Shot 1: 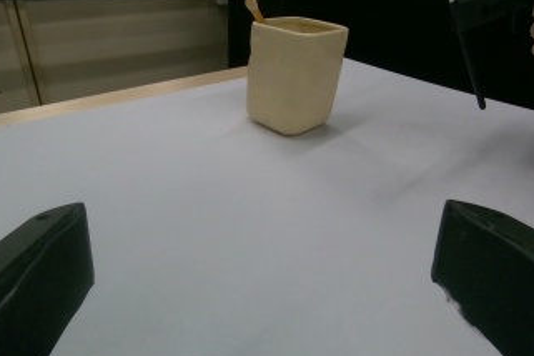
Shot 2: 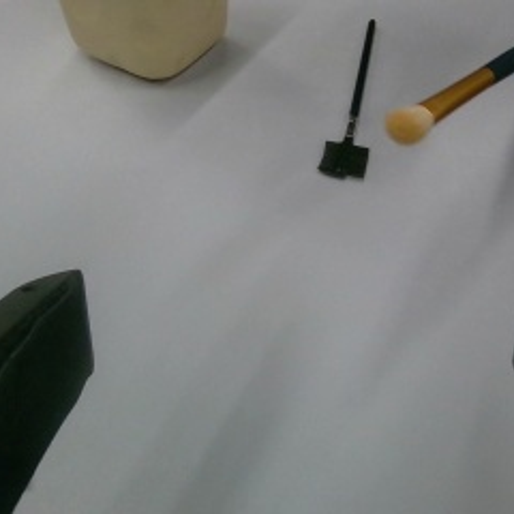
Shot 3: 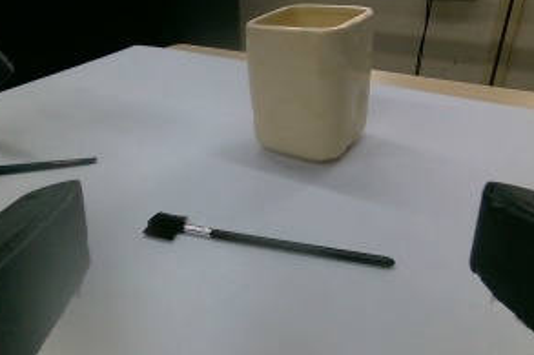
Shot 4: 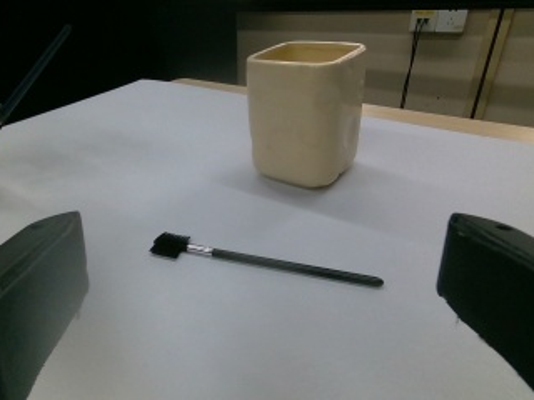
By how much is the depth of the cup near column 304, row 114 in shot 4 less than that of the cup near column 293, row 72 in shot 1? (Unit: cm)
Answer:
8.0
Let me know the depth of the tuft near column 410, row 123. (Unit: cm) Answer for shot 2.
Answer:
13.0
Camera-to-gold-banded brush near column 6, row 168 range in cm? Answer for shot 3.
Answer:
36.2
